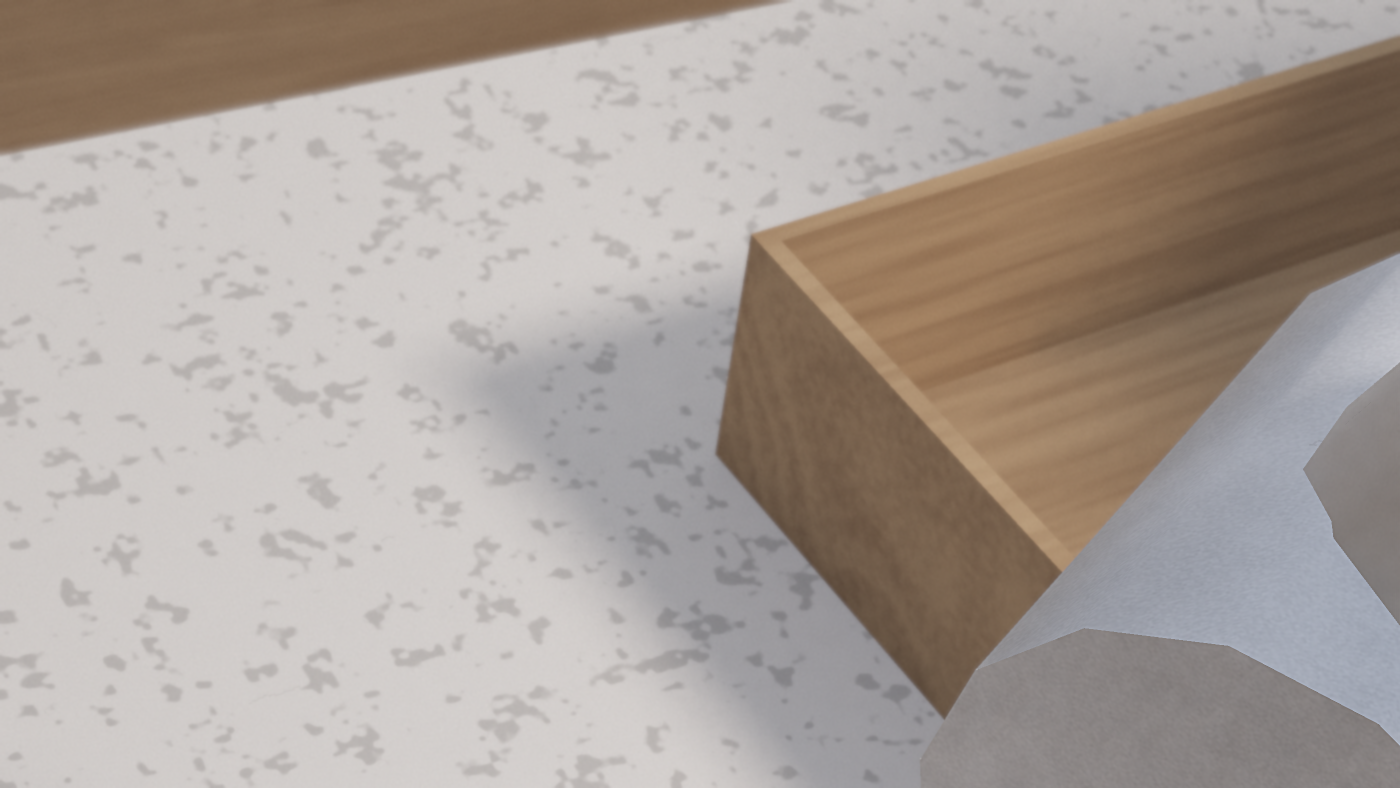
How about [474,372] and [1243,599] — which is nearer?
[1243,599]

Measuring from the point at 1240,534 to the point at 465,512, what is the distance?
1.037ft

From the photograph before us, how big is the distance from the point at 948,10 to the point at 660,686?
0.802 ft

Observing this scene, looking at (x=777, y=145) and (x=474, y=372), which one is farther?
(x=777, y=145)

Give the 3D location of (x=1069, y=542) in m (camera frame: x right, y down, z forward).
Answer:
(0.076, 0.030, 0.828)

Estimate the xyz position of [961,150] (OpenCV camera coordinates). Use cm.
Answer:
(6.0, -5.6, 92.8)

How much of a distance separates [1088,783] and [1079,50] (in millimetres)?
457

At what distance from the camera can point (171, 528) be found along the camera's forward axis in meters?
0.804

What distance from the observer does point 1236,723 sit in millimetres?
508

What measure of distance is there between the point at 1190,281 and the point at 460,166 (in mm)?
164

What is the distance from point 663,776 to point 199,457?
123mm

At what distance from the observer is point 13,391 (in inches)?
32.64

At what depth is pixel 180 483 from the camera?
0.814 metres

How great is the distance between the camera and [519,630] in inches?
31.27

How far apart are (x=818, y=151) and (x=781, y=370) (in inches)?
4.99

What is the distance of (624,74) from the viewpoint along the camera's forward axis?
935 mm

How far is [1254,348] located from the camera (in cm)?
88.2

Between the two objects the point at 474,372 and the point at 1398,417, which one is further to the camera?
the point at 474,372

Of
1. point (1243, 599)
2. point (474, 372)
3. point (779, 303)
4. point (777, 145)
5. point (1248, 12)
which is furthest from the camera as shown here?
point (1248, 12)

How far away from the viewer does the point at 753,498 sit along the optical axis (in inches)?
32.70

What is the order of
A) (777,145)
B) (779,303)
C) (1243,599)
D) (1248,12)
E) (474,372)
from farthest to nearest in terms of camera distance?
1. (1248,12)
2. (777,145)
3. (474,372)
4. (779,303)
5. (1243,599)

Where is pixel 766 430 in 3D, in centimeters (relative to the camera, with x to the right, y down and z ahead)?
(1.3, 0.7, 81.8)

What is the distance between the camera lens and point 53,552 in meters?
0.795
